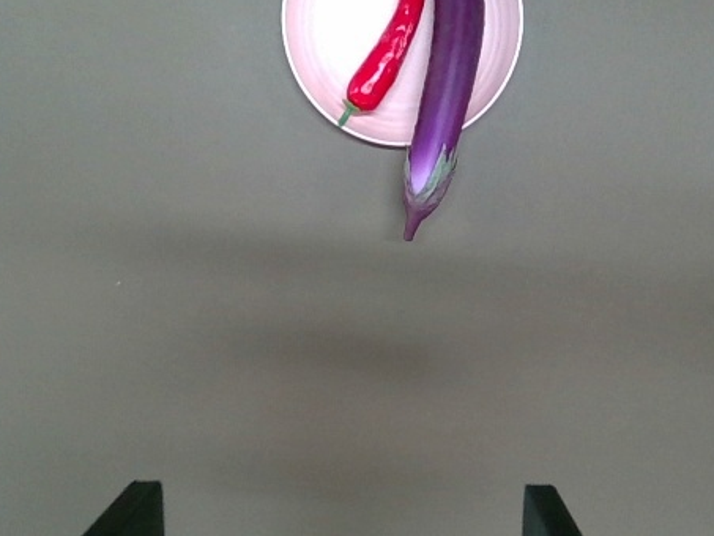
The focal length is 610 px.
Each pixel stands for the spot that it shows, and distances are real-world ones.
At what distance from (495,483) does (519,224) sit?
0.263 metres

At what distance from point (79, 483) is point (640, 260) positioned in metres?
0.584

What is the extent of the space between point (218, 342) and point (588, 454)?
0.381 meters

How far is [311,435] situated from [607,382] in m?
0.294

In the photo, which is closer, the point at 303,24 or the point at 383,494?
the point at 303,24

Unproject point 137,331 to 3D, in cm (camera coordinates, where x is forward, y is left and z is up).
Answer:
(57.7, 20.4, -5.9)

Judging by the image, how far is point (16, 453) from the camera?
60.5cm

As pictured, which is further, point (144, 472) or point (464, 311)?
point (144, 472)

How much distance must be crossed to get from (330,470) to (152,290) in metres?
0.245

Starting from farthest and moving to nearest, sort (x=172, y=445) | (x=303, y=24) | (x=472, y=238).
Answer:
(x=172, y=445) → (x=472, y=238) → (x=303, y=24)

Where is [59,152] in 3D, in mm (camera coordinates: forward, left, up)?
(542, 260, 101)

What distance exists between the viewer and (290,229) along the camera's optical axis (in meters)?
0.556

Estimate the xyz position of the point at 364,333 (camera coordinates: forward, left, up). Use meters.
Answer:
(0.577, -0.008, -0.062)

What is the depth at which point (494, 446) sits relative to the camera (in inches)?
23.65

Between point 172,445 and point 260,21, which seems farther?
point 172,445

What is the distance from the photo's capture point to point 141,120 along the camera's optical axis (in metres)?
0.536

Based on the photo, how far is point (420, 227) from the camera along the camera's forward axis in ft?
1.822

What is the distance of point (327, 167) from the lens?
54.4cm

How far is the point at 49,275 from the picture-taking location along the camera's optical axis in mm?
566

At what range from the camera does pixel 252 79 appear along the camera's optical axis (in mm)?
528

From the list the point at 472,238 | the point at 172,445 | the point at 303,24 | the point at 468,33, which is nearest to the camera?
the point at 468,33

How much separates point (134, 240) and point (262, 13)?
0.229 meters

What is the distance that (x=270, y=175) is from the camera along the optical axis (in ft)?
1.790
